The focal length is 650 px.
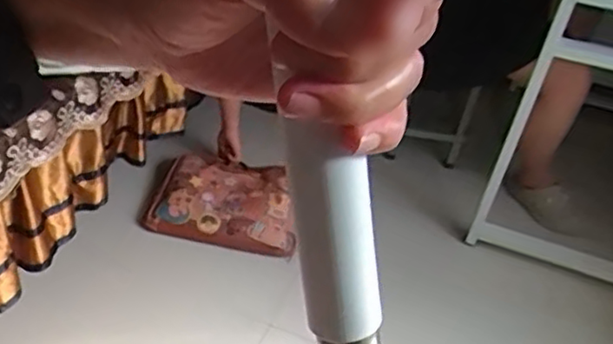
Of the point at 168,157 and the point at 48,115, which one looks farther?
the point at 168,157

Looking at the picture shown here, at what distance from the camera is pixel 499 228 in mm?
1828

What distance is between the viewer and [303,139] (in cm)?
21.3

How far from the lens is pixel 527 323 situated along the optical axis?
1734mm

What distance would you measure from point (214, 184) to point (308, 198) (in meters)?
1.581

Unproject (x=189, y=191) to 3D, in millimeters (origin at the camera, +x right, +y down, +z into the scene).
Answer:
(-312, 52, 1723)

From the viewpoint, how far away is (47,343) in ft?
4.479

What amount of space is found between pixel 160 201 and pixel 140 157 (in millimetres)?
148

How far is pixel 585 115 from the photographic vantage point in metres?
2.362

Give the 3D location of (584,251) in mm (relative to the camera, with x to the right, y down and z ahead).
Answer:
(717, 210, 1799)

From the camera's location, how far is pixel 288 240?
1643 millimetres

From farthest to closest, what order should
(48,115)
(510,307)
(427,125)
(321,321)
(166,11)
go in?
(427,125), (510,307), (48,115), (321,321), (166,11)

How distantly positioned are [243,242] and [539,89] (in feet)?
2.574

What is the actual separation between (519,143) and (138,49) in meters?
1.672

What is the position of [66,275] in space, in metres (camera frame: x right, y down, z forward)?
(-0.574, 0.248, 1.501)

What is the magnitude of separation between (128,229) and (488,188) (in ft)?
3.299

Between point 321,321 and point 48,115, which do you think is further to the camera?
point 48,115

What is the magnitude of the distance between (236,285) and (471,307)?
2.024 feet

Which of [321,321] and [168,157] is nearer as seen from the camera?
[321,321]

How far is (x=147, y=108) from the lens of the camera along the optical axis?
164.8 centimetres

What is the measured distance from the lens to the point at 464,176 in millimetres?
2023

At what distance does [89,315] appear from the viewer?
1.445 metres

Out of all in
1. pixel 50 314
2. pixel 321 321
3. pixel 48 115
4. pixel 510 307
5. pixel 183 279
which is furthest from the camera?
pixel 510 307
